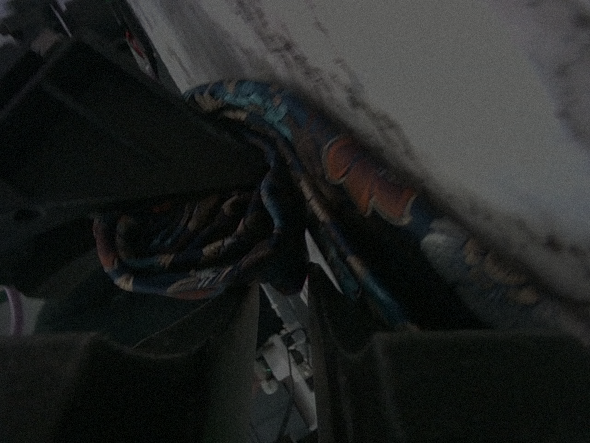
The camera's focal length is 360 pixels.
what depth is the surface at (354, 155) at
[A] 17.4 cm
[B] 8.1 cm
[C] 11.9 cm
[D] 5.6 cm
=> [B]
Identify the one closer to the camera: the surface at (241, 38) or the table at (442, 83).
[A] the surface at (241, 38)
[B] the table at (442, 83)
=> [B]
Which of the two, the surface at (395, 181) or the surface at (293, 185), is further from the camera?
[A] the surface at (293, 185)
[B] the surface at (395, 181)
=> [A]
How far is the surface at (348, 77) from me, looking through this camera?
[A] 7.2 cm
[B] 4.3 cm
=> [A]
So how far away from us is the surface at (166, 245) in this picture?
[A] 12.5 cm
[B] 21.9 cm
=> [A]
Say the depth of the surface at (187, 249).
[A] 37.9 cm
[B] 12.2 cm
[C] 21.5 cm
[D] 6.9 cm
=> [B]
